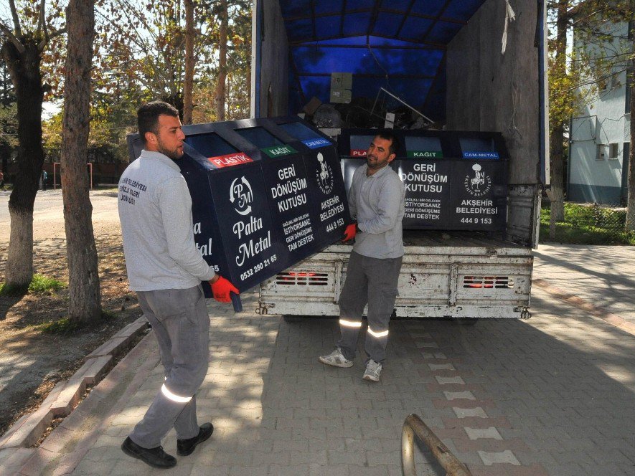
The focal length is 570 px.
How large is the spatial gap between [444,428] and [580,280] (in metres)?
6.46

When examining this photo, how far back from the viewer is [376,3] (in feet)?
23.9

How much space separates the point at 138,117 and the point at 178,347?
53.0 inches

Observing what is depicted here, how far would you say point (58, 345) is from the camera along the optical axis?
5.97 m

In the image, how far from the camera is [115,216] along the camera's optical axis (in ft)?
72.4

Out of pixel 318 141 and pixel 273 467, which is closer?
pixel 273 467

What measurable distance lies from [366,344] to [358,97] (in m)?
4.90

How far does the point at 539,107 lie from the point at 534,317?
302cm

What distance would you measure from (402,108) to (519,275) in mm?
4131

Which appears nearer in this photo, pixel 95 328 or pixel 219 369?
pixel 219 369

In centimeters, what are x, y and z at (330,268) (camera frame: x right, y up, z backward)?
(11, -27, -504)

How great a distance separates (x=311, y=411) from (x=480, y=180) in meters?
2.80

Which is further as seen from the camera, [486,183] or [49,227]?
[49,227]

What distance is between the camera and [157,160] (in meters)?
3.12

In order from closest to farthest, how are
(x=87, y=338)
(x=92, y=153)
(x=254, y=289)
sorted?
(x=87, y=338) < (x=254, y=289) < (x=92, y=153)

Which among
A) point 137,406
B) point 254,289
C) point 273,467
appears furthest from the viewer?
point 254,289

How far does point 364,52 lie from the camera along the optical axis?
28.2 feet

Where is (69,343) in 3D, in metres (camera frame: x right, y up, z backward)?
(-2.64, -1.12, -6.05)

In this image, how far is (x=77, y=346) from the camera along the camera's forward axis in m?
5.94

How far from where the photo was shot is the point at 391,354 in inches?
223

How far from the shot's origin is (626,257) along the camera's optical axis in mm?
11799

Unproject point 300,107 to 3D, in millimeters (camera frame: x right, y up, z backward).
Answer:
(-273, 2064, -9027)

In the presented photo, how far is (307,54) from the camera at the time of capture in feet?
27.9
